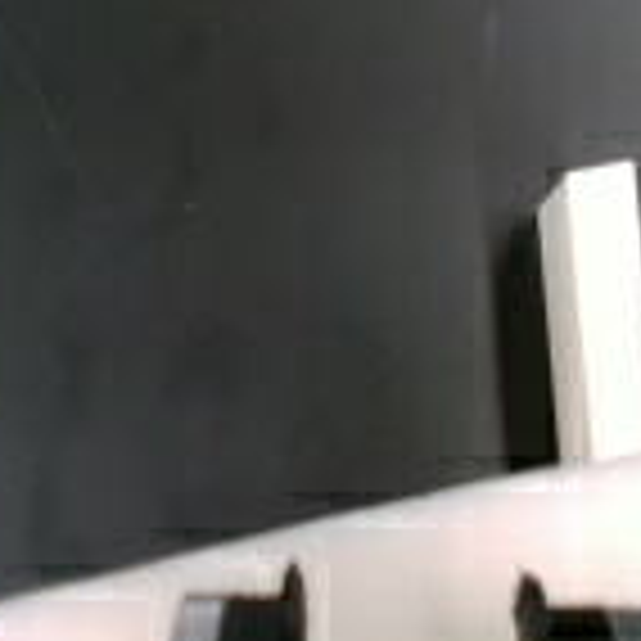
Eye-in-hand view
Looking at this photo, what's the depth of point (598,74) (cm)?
23.8 centimetres
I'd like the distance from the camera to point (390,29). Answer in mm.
240 millimetres
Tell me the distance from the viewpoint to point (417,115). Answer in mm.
238 millimetres
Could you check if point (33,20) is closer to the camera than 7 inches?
nope
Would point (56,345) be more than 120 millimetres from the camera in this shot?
yep
